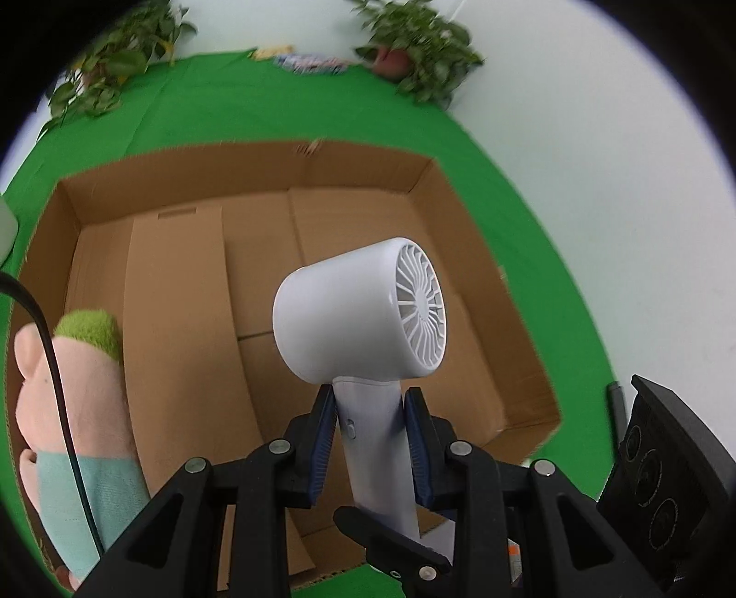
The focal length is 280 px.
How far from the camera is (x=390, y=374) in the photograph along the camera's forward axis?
0.10m

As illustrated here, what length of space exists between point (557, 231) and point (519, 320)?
457 mm

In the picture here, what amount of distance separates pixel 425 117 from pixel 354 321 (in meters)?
0.75

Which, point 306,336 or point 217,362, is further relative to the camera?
point 217,362

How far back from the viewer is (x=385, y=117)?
0.51 meters

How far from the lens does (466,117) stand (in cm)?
67.5

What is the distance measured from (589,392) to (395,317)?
1.666ft

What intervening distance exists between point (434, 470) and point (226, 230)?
0.930 feet

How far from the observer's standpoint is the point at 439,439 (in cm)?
8.6

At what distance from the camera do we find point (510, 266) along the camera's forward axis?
42.4 centimetres

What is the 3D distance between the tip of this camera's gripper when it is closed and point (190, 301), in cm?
12.3

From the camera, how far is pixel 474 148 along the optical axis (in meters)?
0.63

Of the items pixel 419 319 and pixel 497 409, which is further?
pixel 497 409

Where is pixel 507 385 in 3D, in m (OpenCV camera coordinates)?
(0.147, 0.073, 0.272)

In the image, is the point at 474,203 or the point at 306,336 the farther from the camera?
the point at 474,203

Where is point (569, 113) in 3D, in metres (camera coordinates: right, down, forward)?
(0.464, -0.472, 0.397)

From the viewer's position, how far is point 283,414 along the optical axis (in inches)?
8.22

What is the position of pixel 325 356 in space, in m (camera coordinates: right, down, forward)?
(-0.016, 0.014, 0.103)

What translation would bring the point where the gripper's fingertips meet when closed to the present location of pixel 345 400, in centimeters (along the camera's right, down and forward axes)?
(-0.9, -0.2, -2.3)

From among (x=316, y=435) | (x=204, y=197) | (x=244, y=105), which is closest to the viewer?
(x=316, y=435)

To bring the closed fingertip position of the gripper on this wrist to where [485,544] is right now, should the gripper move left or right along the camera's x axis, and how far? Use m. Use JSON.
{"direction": "right", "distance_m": 0.025}

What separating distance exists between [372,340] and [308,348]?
2.7 cm

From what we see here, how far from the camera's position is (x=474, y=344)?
0.990 feet

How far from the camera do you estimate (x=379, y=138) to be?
0.45m

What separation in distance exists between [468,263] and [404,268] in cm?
22.9

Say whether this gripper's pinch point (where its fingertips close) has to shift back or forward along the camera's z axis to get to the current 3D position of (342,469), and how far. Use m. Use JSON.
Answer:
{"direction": "forward", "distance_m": 0.067}

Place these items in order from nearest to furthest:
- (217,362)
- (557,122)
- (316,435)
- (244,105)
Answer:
1. (316,435)
2. (217,362)
3. (244,105)
4. (557,122)
